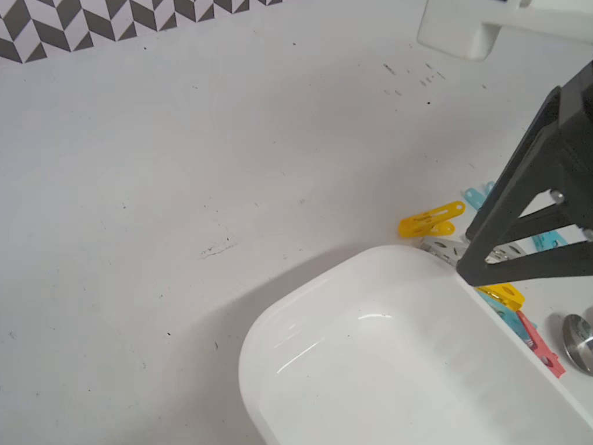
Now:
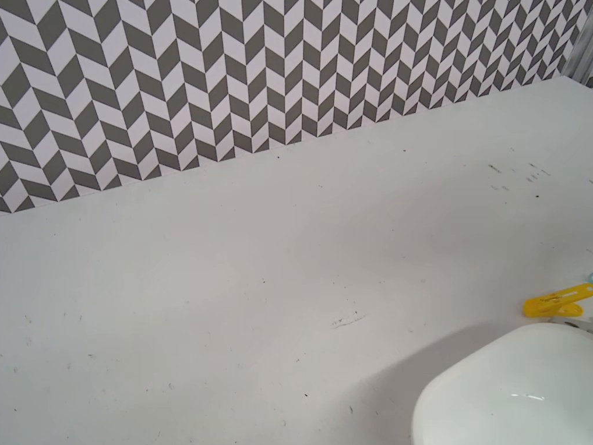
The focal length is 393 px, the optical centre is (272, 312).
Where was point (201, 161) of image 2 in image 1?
[48, 50]
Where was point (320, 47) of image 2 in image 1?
out of view
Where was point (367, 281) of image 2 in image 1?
[242, 203]
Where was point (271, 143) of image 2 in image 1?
[138, 29]
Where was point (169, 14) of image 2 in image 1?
out of view
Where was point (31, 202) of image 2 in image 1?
out of view
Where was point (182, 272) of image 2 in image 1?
[27, 199]
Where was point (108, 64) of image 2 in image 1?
out of view
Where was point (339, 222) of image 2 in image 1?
[216, 134]
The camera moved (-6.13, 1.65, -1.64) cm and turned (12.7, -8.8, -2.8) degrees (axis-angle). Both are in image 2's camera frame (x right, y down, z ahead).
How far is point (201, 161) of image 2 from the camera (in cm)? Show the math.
In image 1: (48, 50)
Lens distortion: small, but non-square pixels can throw off triangulation
Estimated depth ≈ 51.8 cm
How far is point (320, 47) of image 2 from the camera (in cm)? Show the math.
In image 1: out of view, so can't triangulate
Estimated depth ≈ 49.6 cm
